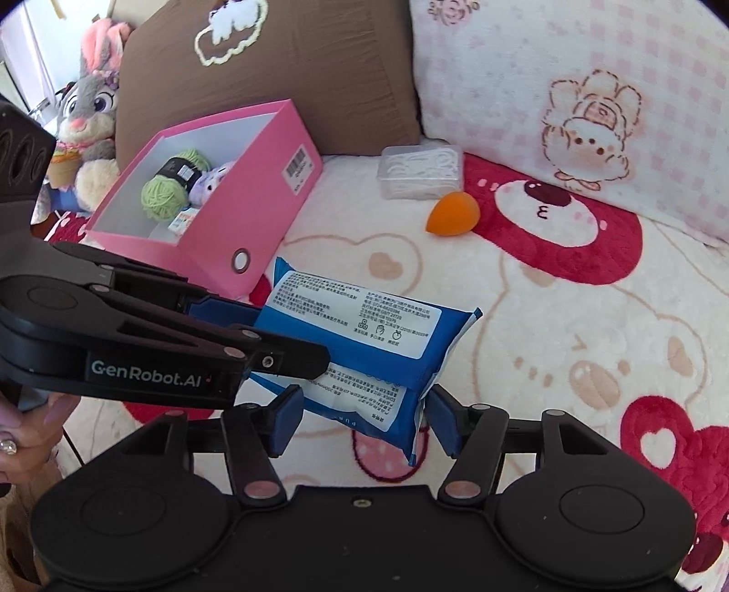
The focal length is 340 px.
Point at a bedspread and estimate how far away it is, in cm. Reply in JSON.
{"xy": [606, 319], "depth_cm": 23.0}
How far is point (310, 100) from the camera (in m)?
0.334
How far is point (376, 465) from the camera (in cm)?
23.2
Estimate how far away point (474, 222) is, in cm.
29.2
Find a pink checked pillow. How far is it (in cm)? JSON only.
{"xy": [603, 99], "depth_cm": 20.0}
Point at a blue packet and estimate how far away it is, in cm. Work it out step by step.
Pixel: (388, 344)
Opposite edges: (321, 415), (377, 291)
Span in pixels = √((377 − 321)² + (415 − 291)²) = 136 px
True span ≈ 6.8 cm
Depth = focal length × true span ÷ span in pixels = 340 × 6.8 ÷ 136 = 17.0 cm
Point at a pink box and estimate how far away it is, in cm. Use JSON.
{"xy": [231, 241], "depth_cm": 29.8}
